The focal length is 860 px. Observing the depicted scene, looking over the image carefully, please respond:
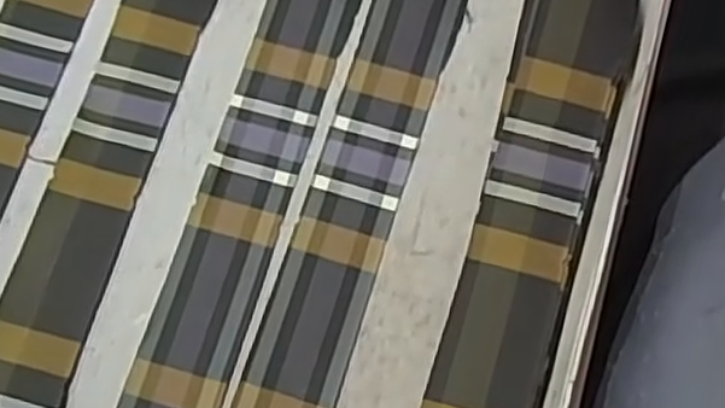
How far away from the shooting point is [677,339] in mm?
268

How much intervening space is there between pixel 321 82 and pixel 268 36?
0.029 m

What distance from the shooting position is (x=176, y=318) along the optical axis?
31.4cm

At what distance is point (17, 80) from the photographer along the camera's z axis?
34.3 cm

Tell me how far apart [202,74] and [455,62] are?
4.01 inches

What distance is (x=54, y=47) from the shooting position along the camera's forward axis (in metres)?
0.349

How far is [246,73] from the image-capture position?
0.348m

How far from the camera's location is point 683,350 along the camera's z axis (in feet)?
0.860

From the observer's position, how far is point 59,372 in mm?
304

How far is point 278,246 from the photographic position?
324 millimetres

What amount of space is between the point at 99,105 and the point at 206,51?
4.8cm

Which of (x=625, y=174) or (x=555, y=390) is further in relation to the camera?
(x=625, y=174)

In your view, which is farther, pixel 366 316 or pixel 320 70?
pixel 320 70

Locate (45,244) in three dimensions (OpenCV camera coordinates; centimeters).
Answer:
(-12.2, 1.6, 32.3)

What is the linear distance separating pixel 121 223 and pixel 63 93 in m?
0.060

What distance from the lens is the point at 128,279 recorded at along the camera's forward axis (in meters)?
0.319

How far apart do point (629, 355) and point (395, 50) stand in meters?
0.150

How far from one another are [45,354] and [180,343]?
0.162 ft

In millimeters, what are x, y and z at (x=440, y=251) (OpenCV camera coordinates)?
(29, 18, 325)

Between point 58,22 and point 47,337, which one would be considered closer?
point 47,337

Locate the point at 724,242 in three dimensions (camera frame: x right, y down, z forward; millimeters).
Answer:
(112, 12, 272)
